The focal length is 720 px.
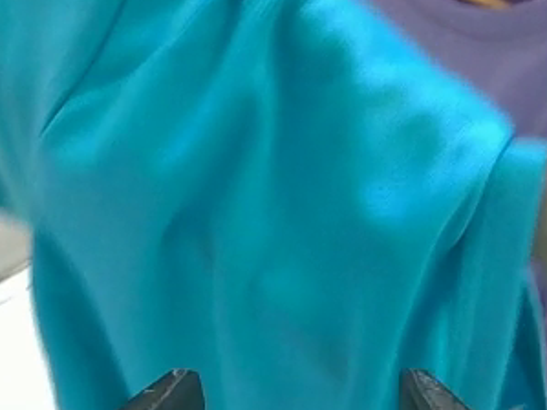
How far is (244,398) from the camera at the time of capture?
183 mm

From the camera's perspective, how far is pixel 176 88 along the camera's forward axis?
0.559 ft

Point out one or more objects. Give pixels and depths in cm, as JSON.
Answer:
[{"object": "t-shirt", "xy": [246, 222], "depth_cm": 17.3}]

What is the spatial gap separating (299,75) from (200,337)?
72 millimetres

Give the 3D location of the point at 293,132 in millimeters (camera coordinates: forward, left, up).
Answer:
(166, -5, 16)

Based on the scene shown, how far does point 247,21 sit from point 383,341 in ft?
0.252

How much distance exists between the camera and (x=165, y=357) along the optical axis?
195 millimetres

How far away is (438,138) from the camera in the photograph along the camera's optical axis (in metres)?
0.151

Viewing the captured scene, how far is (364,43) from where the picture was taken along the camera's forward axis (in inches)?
6.24

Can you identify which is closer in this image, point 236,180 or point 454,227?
point 454,227

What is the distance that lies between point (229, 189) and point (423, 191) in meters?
0.048

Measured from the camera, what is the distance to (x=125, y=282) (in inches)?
7.39

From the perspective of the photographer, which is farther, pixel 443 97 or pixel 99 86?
pixel 99 86

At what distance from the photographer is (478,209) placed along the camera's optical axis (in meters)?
0.150

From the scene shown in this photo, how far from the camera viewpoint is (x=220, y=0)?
0.163m

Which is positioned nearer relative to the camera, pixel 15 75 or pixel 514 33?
pixel 15 75

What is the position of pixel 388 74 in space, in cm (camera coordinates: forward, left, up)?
(15.5, -2.5, 2.7)
